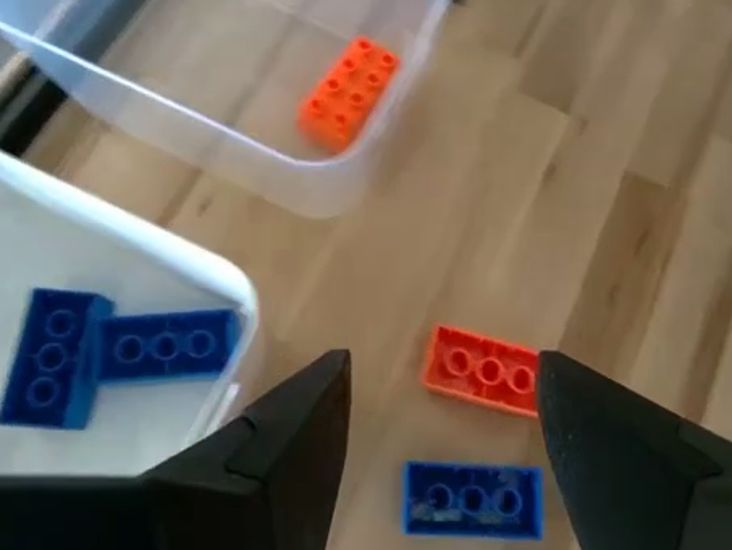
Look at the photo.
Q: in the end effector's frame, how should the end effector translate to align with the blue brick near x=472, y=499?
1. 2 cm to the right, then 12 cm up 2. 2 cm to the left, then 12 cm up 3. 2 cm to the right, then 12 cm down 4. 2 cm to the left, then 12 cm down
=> 3
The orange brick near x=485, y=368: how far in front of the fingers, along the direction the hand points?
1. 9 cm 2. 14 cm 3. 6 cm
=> 2
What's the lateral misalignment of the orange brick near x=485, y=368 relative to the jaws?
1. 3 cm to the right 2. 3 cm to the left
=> 1
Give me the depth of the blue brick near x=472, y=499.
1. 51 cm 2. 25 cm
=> 2
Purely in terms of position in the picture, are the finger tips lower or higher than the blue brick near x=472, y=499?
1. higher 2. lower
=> 1
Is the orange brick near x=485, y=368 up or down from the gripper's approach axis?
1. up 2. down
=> 2
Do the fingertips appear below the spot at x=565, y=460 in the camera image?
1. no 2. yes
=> 1
